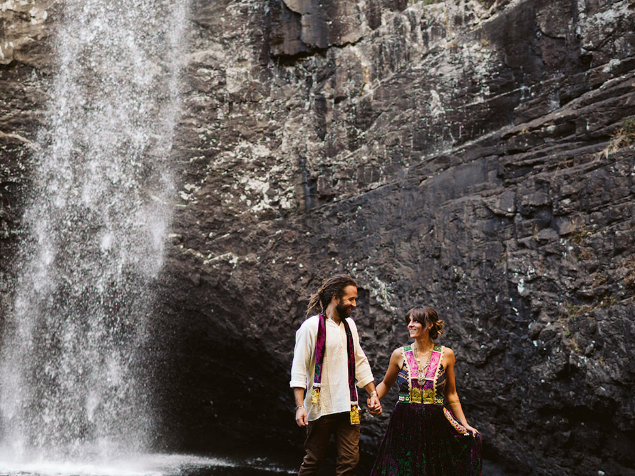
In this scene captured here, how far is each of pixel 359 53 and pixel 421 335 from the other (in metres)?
6.60

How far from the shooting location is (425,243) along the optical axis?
8.73 m

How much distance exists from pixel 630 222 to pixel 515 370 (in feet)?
6.59

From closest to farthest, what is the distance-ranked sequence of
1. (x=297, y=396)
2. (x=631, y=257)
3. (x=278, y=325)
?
(x=297, y=396), (x=631, y=257), (x=278, y=325)

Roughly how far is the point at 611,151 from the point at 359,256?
360 cm

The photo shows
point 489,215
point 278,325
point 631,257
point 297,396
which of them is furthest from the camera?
point 278,325

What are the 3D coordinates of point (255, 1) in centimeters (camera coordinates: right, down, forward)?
(-107, -403, 1117)

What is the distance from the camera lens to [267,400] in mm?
11192

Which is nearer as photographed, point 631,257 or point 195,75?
point 631,257

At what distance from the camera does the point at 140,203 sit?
11161 millimetres

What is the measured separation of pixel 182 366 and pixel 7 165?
15.8 ft

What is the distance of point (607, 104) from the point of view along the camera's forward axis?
24.8 feet

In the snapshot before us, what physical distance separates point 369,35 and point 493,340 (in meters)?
5.15

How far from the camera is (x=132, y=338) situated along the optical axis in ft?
37.3

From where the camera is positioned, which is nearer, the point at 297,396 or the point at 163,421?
the point at 297,396

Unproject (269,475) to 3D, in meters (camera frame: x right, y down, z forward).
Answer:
(-0.72, 3.54, 9.68)

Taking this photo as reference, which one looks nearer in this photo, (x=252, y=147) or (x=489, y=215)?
(x=489, y=215)

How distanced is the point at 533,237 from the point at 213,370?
626 cm

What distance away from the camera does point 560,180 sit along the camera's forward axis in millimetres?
7548

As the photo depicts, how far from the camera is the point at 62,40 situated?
1140 centimetres

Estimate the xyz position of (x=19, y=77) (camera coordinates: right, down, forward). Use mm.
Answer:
(-5313, -2861, 11380)

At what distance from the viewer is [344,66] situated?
10.5 meters

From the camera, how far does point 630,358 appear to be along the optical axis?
21.1 ft
